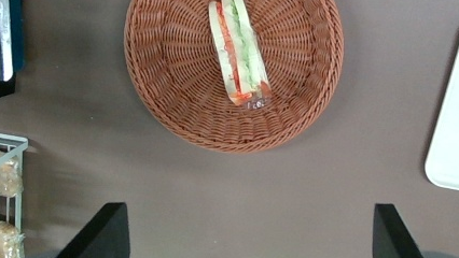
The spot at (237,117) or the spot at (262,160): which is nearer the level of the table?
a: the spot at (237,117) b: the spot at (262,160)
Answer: b
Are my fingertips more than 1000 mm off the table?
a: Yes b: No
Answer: b
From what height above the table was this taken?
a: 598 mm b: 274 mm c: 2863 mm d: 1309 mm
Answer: a
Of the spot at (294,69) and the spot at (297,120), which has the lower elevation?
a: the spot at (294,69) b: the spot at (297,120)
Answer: a
